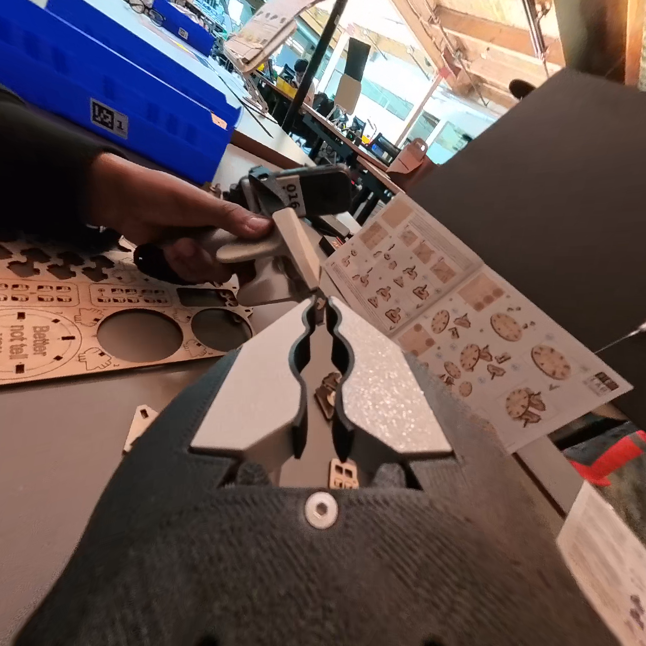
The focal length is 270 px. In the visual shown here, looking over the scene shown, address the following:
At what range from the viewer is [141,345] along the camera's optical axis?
0.199 metres

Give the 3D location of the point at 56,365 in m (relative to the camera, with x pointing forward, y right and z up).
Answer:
(0.160, -0.157, -0.025)

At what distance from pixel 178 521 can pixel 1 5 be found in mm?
514

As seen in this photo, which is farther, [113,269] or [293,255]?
[113,269]

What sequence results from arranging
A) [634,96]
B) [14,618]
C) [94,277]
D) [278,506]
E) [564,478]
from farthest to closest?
[564,478] > [634,96] > [94,277] > [14,618] > [278,506]

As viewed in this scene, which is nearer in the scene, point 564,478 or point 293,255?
point 293,255

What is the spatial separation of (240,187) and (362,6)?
731.8cm

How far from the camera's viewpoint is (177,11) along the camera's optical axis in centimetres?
136.3

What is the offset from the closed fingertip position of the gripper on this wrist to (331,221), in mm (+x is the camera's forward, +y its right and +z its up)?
(427, 19, 202)

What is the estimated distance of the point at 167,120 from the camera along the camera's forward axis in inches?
14.09

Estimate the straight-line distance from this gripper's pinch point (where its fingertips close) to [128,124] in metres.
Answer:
0.410

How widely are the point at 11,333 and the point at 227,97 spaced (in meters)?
1.094

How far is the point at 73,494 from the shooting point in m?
0.131

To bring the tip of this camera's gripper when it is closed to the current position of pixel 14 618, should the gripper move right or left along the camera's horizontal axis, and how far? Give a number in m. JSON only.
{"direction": "left", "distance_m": 0.116}

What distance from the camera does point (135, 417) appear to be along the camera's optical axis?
16.4cm

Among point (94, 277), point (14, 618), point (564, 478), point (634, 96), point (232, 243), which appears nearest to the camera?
point (14, 618)

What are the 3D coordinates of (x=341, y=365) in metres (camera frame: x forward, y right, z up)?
(0.106, 0.007, -0.016)

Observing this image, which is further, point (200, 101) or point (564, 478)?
point (200, 101)

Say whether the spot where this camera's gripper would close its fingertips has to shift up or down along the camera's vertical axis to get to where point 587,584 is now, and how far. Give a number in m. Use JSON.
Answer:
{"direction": "down", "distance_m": 0.284}

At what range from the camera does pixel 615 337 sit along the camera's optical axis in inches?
10.80

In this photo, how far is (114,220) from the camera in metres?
0.214

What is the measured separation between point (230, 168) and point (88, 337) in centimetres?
49.4

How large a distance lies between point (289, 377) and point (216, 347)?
170 millimetres

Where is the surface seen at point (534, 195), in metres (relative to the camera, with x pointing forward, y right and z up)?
(0.352, 0.275, 0.165)

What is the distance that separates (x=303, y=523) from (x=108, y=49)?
0.489 metres

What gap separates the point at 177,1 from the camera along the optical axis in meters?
1.567

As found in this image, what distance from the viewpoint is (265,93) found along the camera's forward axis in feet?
12.243
